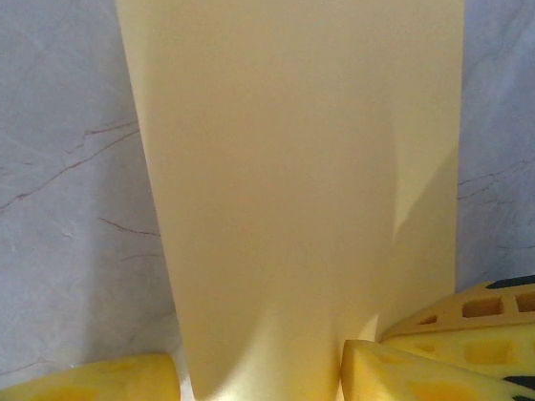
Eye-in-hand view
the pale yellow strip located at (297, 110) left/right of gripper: right
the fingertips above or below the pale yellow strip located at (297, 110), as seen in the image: below
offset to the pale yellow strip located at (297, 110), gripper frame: right 1.0 cm, up 5.8 cm and forward 1.6 cm
